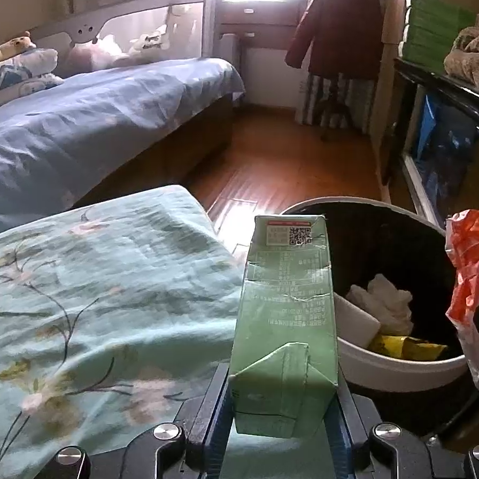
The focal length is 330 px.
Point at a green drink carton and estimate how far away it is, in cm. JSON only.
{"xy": [283, 373], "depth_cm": 9.1}
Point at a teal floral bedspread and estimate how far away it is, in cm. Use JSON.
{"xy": [75, 327], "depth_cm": 21.9}
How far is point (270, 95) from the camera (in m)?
2.287
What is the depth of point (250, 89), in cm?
227.2
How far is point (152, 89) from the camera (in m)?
0.899
